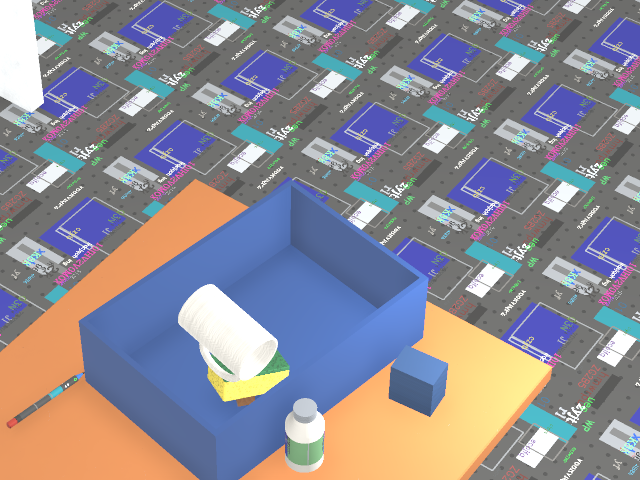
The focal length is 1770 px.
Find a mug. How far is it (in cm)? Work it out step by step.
Pixel: (226, 334)
Edges: (185, 303), (261, 369)
Size in the image = √((261 - 185)² + (369 - 303)²) = 101 px
Real size ≈ 12.8 cm
Distance from the camera = focal length · real size / size in the image = 1770 · 12.8 / 101 = 224.3 cm
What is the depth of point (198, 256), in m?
2.380
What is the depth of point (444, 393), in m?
2.346
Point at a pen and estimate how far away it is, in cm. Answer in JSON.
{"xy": [43, 400], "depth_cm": 232.2}
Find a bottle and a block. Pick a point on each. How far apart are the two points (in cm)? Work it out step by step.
Bottle: pixel (304, 437), depth ≈ 220.8 cm
Block: pixel (418, 380), depth ≈ 228.8 cm
Offset across the image ≈ 16.0 cm
Depth offset = 228.8 - 220.8 = 8.0 cm
Straight-line distance = √(offset across the image² + depth offset²) = √(16.0² + 8.0²) = 17.9 cm
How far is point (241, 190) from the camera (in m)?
3.596
